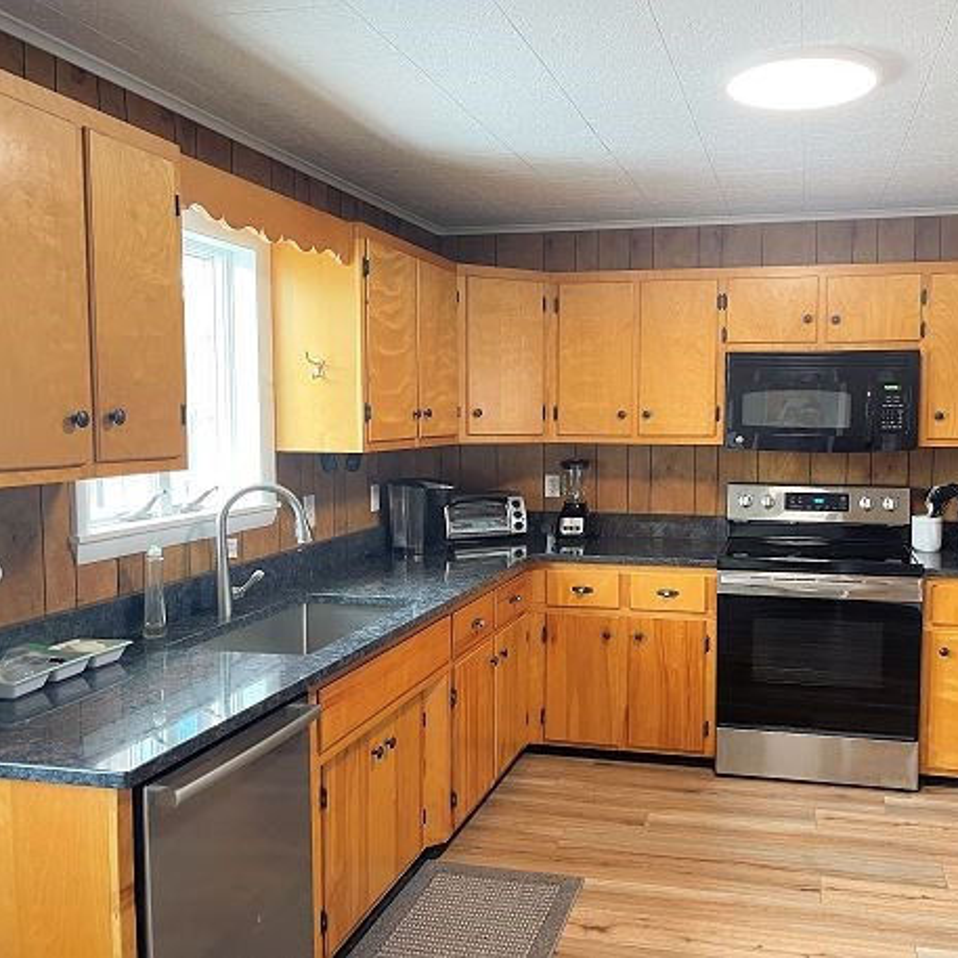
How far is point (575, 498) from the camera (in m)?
4.340
